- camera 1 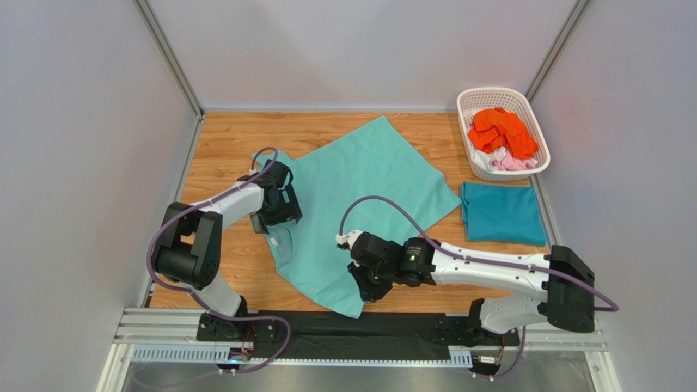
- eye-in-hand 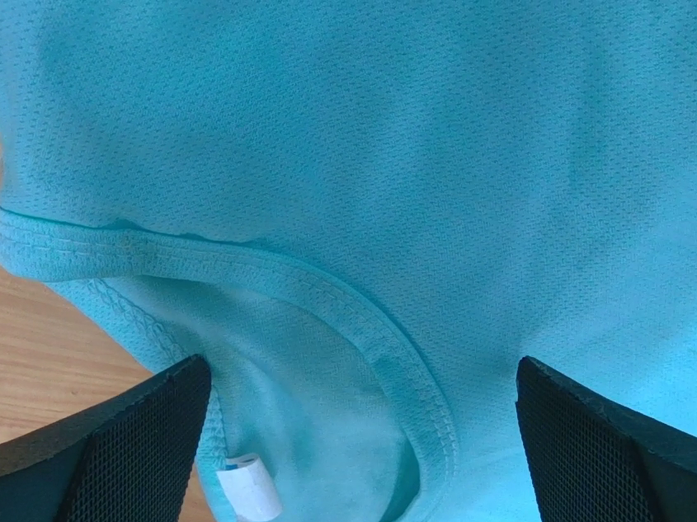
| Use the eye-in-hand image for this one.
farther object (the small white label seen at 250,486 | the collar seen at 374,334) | the small white label |
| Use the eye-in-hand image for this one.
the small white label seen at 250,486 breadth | 1.7 cm |
